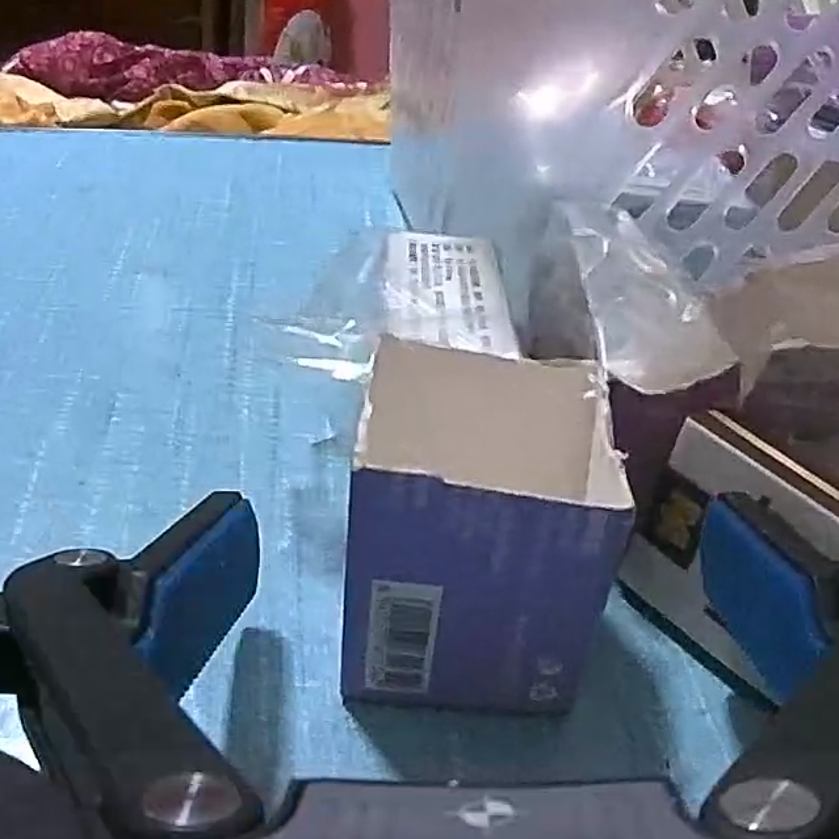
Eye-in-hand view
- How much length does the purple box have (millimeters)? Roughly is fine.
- 54 millimetres
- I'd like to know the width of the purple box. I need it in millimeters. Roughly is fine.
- 37 millimetres
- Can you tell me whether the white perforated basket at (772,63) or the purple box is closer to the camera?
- The purple box
